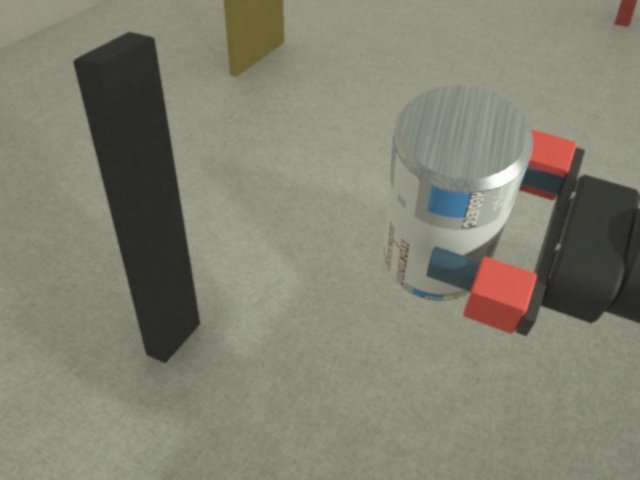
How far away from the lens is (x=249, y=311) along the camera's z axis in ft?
4.976

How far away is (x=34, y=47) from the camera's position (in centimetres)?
274.2

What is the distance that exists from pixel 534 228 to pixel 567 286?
1.542m

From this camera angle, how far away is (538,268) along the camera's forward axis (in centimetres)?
32.1

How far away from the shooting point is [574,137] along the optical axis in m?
2.170

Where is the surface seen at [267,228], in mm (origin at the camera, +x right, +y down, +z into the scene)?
(-146, -32, 1767)

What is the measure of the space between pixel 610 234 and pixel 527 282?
0.048 meters

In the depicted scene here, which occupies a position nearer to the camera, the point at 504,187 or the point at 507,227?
the point at 504,187

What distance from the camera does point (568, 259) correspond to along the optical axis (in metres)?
0.308

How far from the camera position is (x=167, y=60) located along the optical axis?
8.678 ft

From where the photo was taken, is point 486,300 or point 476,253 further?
point 476,253

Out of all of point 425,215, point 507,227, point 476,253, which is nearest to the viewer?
point 425,215

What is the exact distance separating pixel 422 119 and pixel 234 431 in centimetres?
107.0

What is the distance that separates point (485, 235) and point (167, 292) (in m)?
1.067

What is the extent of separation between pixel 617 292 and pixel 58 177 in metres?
1.914

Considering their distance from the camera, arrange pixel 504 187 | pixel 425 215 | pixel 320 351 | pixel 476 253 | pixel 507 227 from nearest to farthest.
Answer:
pixel 504 187
pixel 425 215
pixel 476 253
pixel 320 351
pixel 507 227

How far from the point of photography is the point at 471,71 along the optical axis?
2.580 m

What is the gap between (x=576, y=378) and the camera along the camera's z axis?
136.7 centimetres

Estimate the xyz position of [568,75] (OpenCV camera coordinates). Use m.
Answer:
(0.998, -0.661, 2.556)

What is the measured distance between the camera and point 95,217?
1.801m

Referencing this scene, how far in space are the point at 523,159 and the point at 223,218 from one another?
1.552 m

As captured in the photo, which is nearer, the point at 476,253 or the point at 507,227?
the point at 476,253

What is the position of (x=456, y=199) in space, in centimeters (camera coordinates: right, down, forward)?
(6.3, -1.9, 29.5)
